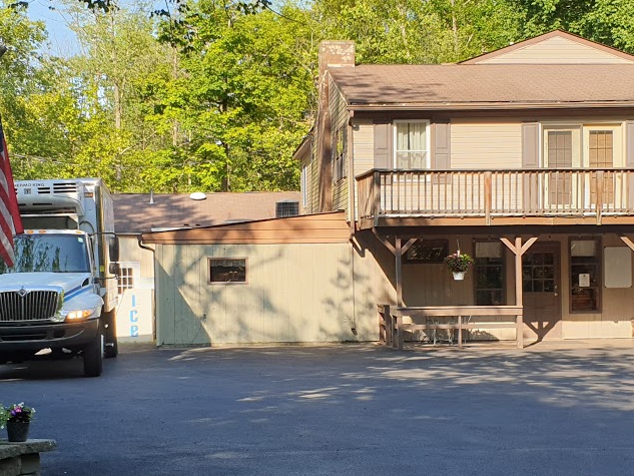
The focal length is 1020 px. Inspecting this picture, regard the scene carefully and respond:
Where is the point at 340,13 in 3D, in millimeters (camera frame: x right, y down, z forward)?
(1037, -10195, 47457)

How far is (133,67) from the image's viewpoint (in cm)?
4965

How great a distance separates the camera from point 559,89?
25.2 meters

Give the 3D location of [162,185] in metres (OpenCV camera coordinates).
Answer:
(-6.65, -2.21, 44.13)

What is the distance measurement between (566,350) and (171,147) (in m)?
26.0

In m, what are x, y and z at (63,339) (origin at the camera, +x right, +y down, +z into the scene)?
(-4.11, 1.64, 16.42)

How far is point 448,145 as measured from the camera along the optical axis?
2446 cm

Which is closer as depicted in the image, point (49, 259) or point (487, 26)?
point (49, 259)

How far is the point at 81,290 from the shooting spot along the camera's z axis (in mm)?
16894

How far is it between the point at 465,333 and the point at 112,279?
341 inches

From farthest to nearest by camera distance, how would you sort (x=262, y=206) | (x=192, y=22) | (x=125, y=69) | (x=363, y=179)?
(x=125, y=69), (x=262, y=206), (x=363, y=179), (x=192, y=22)

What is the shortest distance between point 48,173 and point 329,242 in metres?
21.7

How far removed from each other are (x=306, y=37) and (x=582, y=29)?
12.1 m

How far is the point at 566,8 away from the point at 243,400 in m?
31.9

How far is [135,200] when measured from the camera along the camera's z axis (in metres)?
35.7

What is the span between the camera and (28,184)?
17675 millimetres

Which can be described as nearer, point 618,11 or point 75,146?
point 618,11

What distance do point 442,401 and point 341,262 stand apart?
13168mm

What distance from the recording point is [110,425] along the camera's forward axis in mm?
10956

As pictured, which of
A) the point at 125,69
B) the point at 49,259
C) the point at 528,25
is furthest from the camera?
the point at 125,69

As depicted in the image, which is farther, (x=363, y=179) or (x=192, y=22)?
(x=363, y=179)

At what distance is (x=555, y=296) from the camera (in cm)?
2559

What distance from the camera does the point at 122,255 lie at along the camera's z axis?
30.1m
